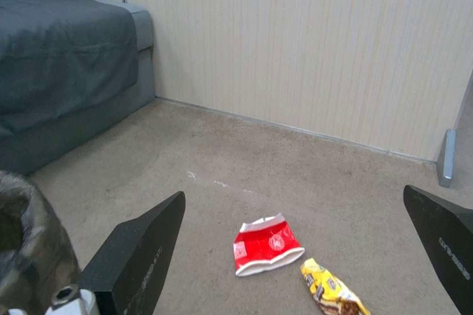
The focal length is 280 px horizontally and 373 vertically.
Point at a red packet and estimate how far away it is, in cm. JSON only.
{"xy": [266, 245], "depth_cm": 67.3}
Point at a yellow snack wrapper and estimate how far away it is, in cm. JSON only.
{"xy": [337, 301], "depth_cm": 58.0}
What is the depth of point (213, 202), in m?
0.800
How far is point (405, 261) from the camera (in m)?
0.700
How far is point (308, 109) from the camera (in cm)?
114.6
